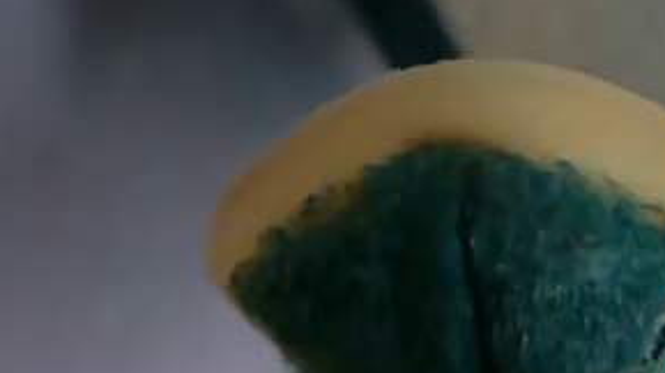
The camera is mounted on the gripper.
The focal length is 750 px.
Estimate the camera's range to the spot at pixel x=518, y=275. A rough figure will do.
0.07 m.
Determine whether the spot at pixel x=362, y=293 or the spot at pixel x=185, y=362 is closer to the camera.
The spot at pixel x=362, y=293.
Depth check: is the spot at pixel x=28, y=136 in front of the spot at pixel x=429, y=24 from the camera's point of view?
Yes.
